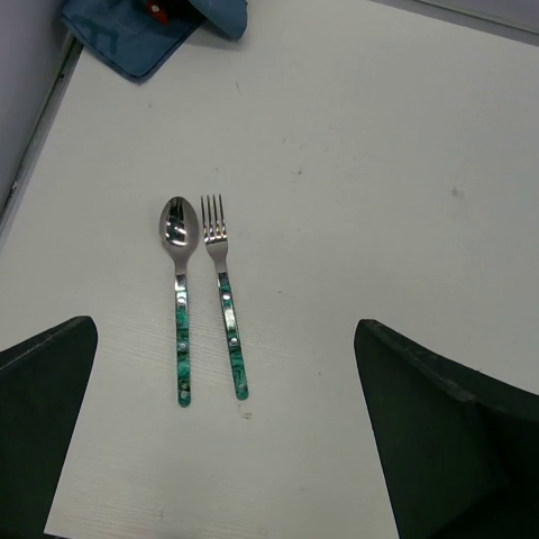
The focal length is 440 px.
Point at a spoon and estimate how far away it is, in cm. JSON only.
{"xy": [180, 221], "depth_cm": 45.2}
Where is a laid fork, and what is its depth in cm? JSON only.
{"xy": [215, 227], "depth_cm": 47.7}
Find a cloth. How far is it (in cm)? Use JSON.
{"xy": [131, 34], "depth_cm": 53.3}
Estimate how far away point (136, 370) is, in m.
0.432
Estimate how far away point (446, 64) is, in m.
0.567
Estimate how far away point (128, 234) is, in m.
0.469
